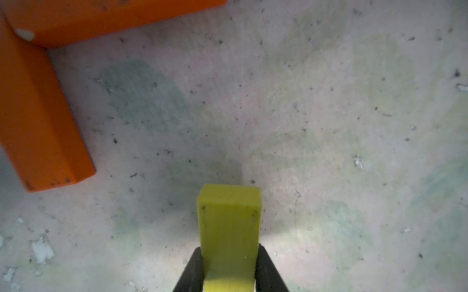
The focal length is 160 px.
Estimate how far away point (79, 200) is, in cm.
9.8
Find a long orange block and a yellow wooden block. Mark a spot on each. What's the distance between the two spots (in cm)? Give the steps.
Long orange block: at (41, 141), depth ≈ 7.6 cm
Yellow wooden block: at (231, 231), depth ≈ 7.4 cm
Difference in the image plane ≈ 9.7 cm
Depth difference = 7.6 - 7.4 = 0.2 cm
Distance = √(difference in the image plane² + depth difference²) = √(9.7² + 0.2²) = 9.7 cm
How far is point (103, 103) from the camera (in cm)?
8.3
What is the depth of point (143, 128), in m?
0.086
